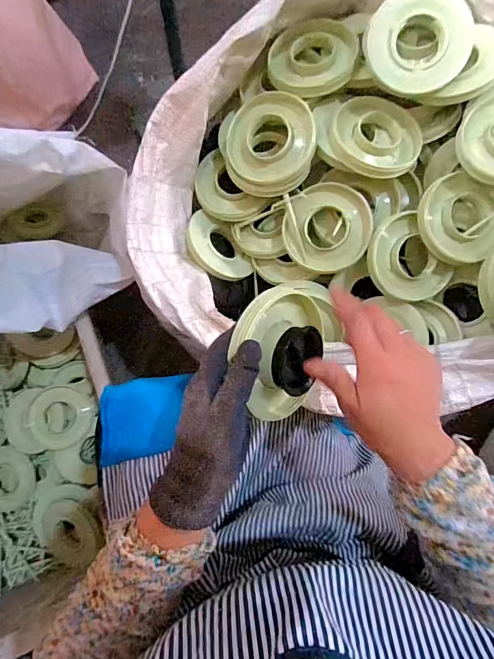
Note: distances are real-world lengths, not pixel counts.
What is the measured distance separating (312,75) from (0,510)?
40.12 inches

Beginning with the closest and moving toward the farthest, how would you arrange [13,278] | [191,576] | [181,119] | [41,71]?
1. [191,576]
2. [181,119]
3. [13,278]
4. [41,71]

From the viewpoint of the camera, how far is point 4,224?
2.973 feet

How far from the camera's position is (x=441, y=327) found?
1.901 feet

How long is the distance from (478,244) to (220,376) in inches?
18.50

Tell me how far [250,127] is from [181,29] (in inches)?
44.07

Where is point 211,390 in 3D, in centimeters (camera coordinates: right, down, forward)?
(-2.9, 4.9, 30.4)

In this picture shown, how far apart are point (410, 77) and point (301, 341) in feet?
1.398

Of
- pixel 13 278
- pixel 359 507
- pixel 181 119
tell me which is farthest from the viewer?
pixel 13 278

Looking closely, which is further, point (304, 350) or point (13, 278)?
point (13, 278)

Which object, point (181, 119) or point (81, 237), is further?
point (81, 237)

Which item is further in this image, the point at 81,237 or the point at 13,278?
the point at 81,237

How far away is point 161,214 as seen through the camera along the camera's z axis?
58.0cm

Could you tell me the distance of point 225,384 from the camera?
0.999 ft

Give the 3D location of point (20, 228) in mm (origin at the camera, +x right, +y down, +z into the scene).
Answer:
(-575, -258, 939)

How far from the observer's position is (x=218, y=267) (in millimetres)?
603

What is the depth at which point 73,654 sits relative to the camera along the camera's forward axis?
11.02 inches

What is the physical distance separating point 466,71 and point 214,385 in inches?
22.07

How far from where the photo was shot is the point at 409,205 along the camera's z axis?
595 millimetres

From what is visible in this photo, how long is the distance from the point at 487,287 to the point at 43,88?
122.7cm

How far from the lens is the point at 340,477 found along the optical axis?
1.535ft

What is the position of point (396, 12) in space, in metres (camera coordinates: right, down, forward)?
(0.197, -0.421, 0.501)

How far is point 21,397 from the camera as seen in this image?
77.6 centimetres
